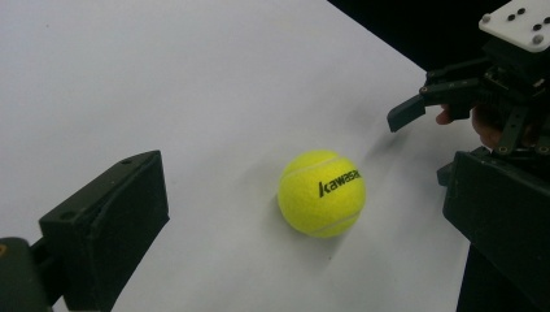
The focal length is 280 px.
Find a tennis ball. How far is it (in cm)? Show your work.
Location: (322, 195)
Endpoints: (282, 174), (360, 213)
Apparent span = √((360 − 282)² + (213 − 174)²) = 87 px
Actual span ≈ 6.1 cm
Depth = focal length × actual span ÷ apparent span = 280 × 6.1 ÷ 87 = 19.6 cm
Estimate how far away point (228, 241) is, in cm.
21.3
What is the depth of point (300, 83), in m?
0.338
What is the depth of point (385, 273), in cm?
23.9
